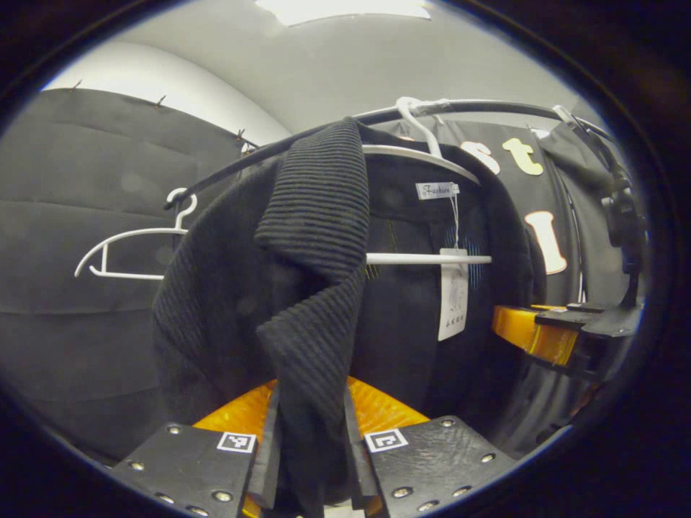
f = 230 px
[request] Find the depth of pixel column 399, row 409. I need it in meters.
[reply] Roughly 0.07 meters.
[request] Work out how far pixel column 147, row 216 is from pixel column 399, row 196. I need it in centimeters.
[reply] roughly 95 centimeters
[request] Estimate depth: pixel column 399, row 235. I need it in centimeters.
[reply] It's 18 centimeters away.
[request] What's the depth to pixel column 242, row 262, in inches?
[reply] 5 inches, roughly.
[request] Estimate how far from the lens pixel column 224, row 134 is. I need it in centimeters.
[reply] 110 centimeters or so.
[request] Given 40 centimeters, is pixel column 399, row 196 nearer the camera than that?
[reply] Yes
